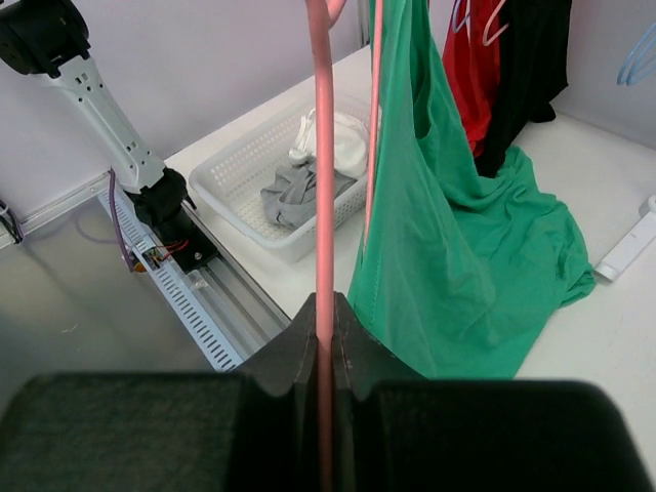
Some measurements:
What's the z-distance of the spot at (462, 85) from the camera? Its depth is about 63.7 cm.
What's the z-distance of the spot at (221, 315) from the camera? Its depth is about 63.4 cm.
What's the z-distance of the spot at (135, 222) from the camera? Its depth is about 78.9 cm.
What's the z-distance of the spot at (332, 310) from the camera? Its depth is about 11.8 cm.
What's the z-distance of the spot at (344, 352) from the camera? Its depth is about 8.7 cm.
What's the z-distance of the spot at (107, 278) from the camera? Its depth is about 71.7 cm.
